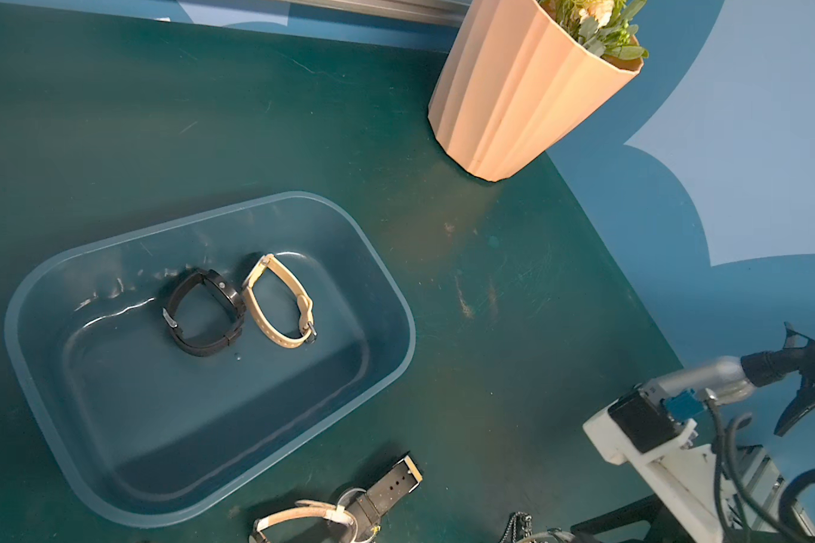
Do the jaws appear to the left of the cream watch @ x=281, y=302?
[1] No
[2] Yes
[1] No

Relative to the gripper, is the black watch @ x=203, y=319 positioned on the left or the right in this image?
[1] right
[2] left
[2] left

